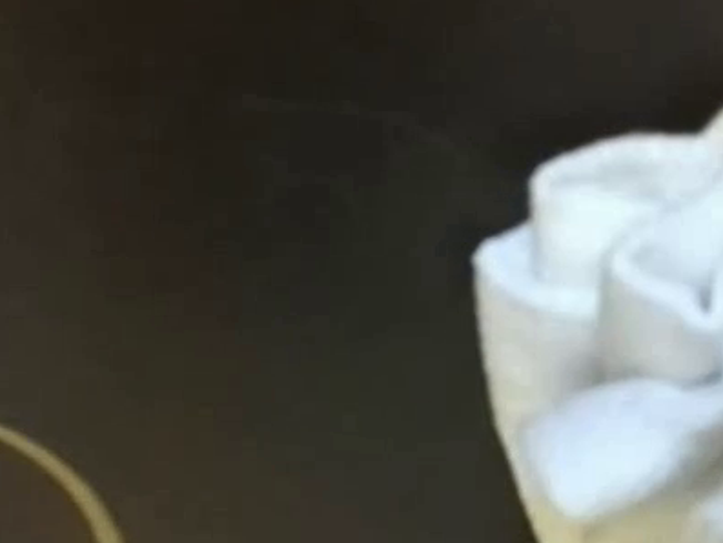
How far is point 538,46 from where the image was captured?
0.484ft

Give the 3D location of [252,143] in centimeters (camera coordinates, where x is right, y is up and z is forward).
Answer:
(-1.1, 1.3, 14.8)

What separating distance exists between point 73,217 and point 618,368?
5.9 centimetres

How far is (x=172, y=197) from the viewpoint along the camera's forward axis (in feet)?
0.49

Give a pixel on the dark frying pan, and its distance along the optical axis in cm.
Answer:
(186,215), 15.0 cm

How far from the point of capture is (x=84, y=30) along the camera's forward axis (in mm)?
140

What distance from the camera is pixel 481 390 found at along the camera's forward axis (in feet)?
0.55

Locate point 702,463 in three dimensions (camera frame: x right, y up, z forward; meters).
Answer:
(0.036, -0.020, 0.138)

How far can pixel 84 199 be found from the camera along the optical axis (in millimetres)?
147

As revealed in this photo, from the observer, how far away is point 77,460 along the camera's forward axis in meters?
0.16

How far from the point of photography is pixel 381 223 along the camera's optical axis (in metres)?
0.15

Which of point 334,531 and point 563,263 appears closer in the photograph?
point 563,263

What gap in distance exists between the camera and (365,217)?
15.4 centimetres

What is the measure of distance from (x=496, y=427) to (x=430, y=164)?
0.123 feet

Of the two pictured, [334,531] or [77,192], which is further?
[334,531]

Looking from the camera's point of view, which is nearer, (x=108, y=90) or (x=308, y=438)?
(x=108, y=90)
